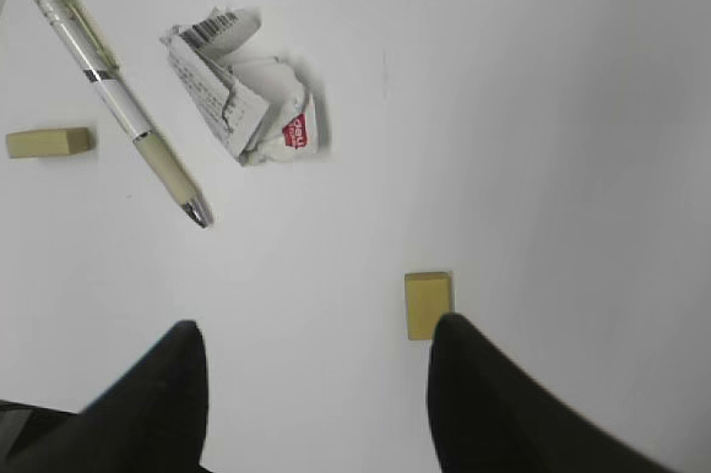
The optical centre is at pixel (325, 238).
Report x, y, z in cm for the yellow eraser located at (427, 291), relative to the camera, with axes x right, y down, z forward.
5.0, 2.6, 29.6
